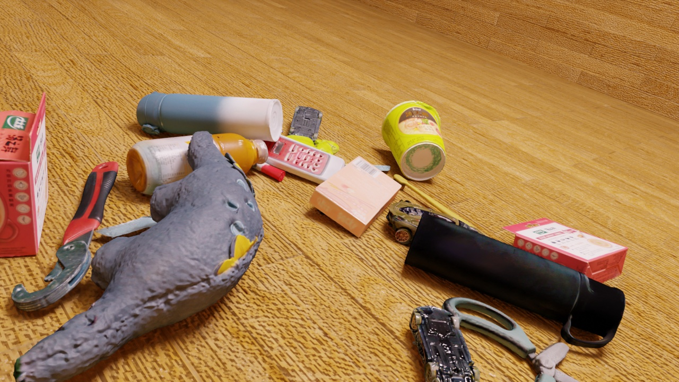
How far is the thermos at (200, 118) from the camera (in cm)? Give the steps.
Edges: (136, 110), (282, 120)
Real span across the line of sight ≈ 22.4 cm
Span in the image = √((282 − 136)² + (120 − 110)²) = 146 px
Focal length ≈ 490 px
Depth = focal length × real span ÷ span in the image = 490 × 22.4 ÷ 146 = 75.2 cm
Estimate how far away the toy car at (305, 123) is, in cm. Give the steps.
Edges: (310, 107), (300, 142)
Real span across the line of sight ≈ 6.6 cm
Span in the image = √((310 − 300)² + (142 − 107)²) = 36 px
Depth = focal length × real span ÷ span in the image = 490 × 6.6 ÷ 36 = 89.8 cm
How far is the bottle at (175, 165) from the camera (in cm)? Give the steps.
Edges: (127, 172), (262, 140)
Real span across the line of sight ≈ 18.6 cm
Span in the image = √((262 − 127)² + (172 − 140)²) = 139 px
Depth = focal length × real span ÷ span in the image = 490 × 18.6 ÷ 139 = 65.6 cm
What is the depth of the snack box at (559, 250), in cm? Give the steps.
Edges: (503, 227), (622, 270)
Real span across the line of sight ≈ 17.4 cm
Span in the image = √((622 − 503)² + (270 − 227)²) = 127 px
Depth = focal length × real span ÷ span in the image = 490 × 17.4 ÷ 127 = 67.1 cm
